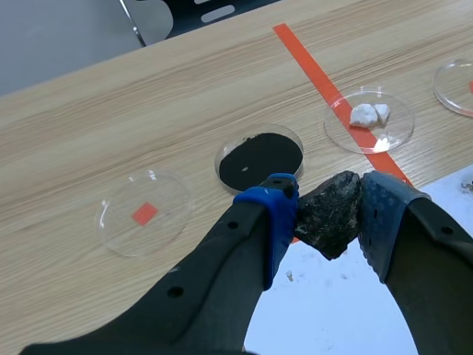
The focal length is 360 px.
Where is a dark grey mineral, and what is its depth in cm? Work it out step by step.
Pixel: (328, 225)
Edges: (298, 213), (357, 216)
Size in the image = √((357 - 298)² + (216 - 213)²) = 59 px
True size ≈ 2.1 cm
Distance = focal length · true size / size in the image = 360 · 2.1 / 59 = 12.8 cm
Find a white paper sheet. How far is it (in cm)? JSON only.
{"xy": [330, 334], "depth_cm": 25.5}
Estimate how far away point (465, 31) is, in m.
0.44
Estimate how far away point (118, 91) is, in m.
0.45
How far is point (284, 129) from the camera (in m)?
0.38
